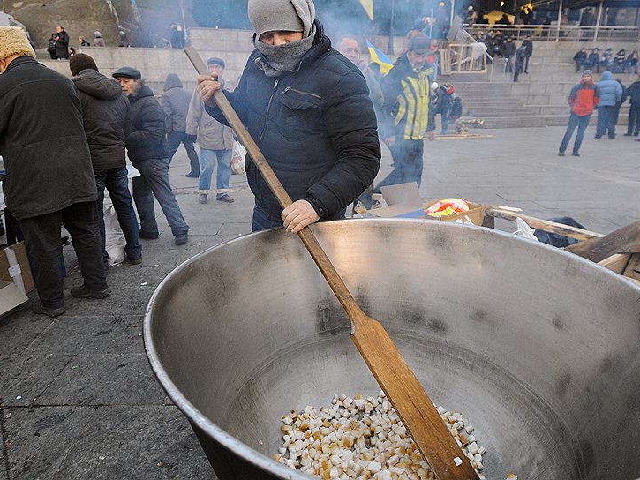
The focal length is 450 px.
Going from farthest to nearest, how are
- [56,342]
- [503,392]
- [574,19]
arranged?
1. [574,19]
2. [56,342]
3. [503,392]

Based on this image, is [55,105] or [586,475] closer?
[586,475]

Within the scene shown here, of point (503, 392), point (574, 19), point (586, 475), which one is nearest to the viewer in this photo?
point (586, 475)

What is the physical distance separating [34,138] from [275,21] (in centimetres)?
208

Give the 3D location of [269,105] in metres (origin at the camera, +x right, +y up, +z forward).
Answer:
(-0.26, 0.70, 2.33)

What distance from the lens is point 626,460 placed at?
4.34 feet

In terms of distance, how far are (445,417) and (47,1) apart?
41.9 m

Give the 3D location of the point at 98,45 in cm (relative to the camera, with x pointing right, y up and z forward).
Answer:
(-854, 749, 1696)

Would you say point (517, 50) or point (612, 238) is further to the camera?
point (517, 50)

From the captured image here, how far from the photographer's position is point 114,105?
4.15 metres

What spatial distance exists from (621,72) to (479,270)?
24.0 m

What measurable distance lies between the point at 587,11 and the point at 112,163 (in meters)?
29.8

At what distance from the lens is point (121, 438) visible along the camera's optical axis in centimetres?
222

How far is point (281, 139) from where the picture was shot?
2332mm

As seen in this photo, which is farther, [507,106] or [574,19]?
[574,19]

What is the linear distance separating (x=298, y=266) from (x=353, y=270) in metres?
0.26

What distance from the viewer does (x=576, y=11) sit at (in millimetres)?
27301

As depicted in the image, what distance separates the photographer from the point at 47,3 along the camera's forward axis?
32.0 m

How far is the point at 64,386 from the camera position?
102 inches

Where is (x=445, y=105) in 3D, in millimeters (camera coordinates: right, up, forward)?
(3812, 4126, 14124)

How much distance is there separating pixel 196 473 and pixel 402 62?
5.28m

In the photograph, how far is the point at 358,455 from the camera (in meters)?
1.74

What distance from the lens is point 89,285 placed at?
3688mm
